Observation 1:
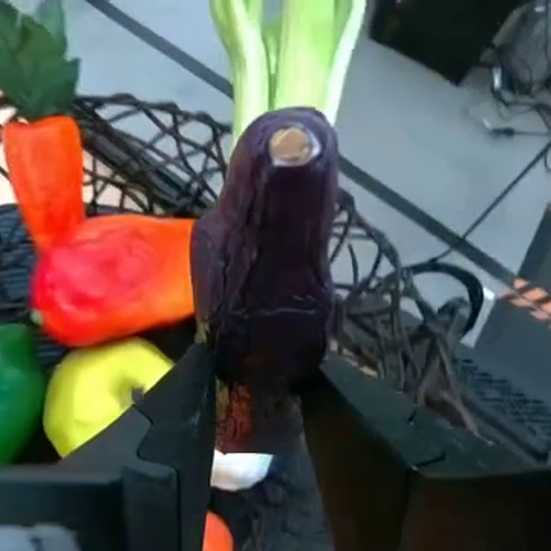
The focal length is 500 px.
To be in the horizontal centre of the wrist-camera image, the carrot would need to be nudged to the right.
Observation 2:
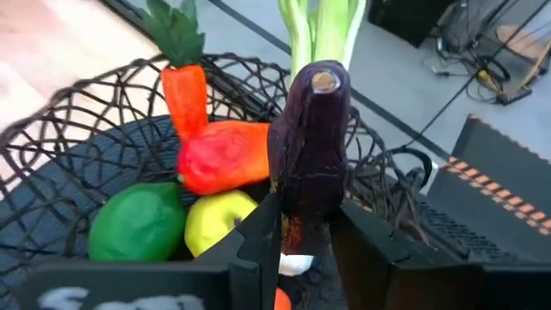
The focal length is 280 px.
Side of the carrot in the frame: left.
